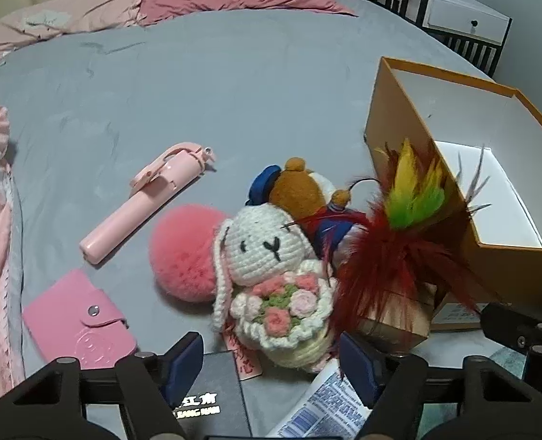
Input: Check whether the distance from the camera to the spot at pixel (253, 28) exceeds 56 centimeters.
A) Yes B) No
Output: A
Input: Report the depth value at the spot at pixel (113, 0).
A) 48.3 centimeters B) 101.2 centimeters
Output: B
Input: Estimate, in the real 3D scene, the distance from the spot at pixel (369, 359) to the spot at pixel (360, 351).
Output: 0.9 centimeters.
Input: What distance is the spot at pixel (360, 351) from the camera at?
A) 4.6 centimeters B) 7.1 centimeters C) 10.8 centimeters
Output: C
